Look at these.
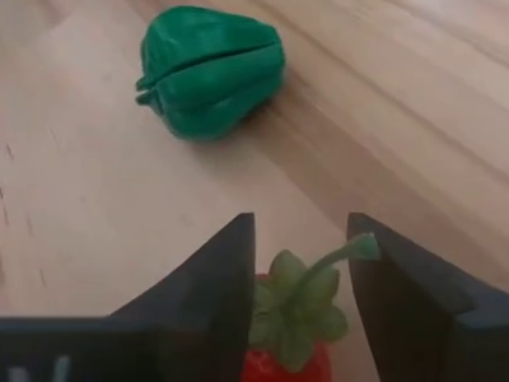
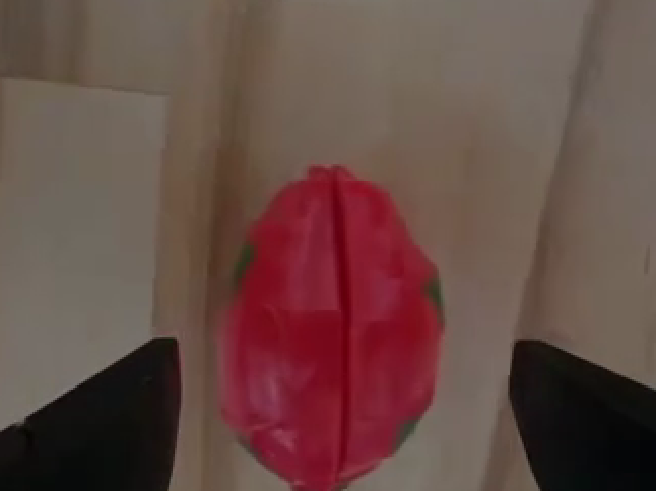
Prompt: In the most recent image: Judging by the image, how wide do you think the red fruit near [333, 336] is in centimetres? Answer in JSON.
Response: {"answer_cm": 5.2}

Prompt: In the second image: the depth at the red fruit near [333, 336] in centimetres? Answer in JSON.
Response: {"answer_cm": 11.6}

